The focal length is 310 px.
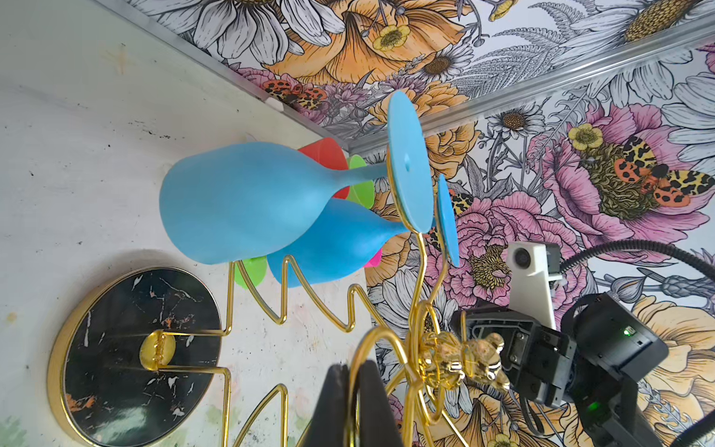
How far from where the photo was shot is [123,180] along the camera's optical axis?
333 millimetres

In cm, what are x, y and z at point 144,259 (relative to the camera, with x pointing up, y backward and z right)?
(-3.5, -34.0, -23.2)

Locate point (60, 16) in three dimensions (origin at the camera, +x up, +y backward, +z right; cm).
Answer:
(19.6, -30.1, -30.1)

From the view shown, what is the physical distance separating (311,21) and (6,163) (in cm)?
38.7

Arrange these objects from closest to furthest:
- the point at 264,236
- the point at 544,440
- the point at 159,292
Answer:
the point at 264,236 → the point at 159,292 → the point at 544,440

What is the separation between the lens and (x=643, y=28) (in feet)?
1.993

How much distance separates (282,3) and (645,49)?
2.425ft

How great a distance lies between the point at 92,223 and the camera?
30.1 cm

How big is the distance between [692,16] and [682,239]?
0.402m

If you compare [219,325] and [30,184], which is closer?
[30,184]

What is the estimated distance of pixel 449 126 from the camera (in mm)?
826

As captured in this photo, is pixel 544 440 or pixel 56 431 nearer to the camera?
pixel 56 431

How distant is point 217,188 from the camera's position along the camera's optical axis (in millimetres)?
192

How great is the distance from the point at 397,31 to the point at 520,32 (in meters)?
0.241

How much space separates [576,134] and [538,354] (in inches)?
23.48

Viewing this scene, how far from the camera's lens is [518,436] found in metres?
0.728

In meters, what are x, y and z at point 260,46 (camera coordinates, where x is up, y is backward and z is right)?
(0.271, -0.494, -0.159)

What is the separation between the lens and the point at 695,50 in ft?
2.040

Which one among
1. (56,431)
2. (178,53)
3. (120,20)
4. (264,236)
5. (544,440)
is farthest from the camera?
(544,440)

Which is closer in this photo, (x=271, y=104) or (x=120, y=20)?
(x=120, y=20)

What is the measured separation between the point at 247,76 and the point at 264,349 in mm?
440

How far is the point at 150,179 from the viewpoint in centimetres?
36.0

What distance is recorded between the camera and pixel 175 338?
337 mm
